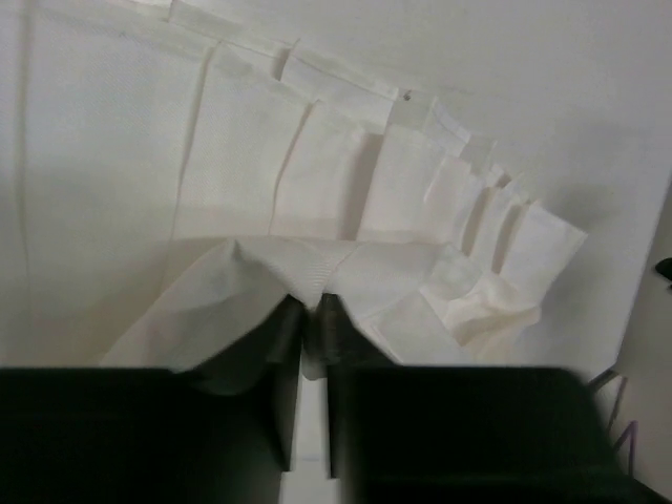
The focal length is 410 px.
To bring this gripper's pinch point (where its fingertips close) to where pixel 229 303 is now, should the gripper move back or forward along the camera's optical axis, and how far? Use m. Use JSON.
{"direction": "forward", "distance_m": 0.040}

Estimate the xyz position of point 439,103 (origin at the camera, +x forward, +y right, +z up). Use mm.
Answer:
(260, 70, 97)

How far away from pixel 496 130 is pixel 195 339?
25.5cm

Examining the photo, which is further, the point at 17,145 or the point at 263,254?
the point at 263,254

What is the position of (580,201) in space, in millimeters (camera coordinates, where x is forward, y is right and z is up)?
(424, 262, 57)

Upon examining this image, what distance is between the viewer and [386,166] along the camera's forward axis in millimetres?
245

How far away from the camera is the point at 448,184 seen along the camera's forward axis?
278 millimetres

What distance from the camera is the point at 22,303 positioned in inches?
6.07

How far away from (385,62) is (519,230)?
19.8 cm

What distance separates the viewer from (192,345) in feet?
0.59

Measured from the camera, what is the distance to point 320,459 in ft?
0.96

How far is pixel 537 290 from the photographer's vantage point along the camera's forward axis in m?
0.39

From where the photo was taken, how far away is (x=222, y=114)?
0.587 feet

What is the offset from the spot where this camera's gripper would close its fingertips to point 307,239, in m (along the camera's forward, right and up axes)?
(0.061, -0.005, 0.025)

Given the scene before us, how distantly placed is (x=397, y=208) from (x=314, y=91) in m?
0.09

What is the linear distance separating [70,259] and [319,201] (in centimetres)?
11.9

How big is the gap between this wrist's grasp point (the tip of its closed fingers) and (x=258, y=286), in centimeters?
4.6

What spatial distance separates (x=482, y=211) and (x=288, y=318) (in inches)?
9.71

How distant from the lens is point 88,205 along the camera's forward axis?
0.16 meters

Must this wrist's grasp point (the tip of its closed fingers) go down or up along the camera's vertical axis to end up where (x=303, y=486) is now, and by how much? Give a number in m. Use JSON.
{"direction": "down", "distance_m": 0.146}

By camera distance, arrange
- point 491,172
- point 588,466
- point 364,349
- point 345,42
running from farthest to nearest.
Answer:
1. point 491,172
2. point 345,42
3. point 364,349
4. point 588,466

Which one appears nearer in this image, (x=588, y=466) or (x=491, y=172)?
(x=588, y=466)

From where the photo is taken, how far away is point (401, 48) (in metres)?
0.23

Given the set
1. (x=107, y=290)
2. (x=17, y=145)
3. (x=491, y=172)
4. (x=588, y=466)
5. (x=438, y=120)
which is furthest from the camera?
(x=491, y=172)

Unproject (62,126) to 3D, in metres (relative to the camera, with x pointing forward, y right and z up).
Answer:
(0.146, -0.095, 0.046)

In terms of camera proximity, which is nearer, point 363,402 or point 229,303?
point 363,402
